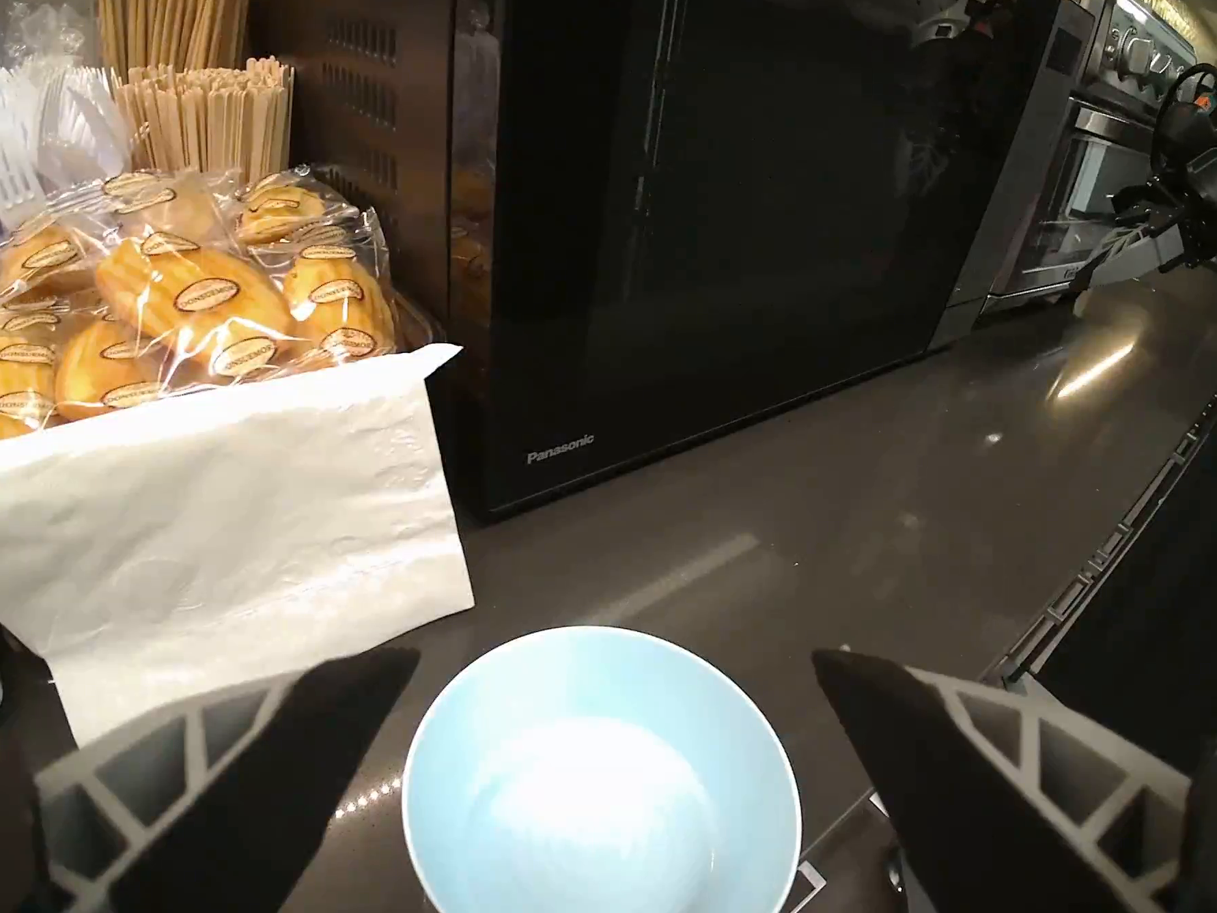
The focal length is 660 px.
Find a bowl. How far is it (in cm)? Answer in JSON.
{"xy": [602, 815], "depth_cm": 22.8}
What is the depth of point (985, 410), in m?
0.520
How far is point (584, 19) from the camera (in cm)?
20.9
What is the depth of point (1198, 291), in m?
1.080
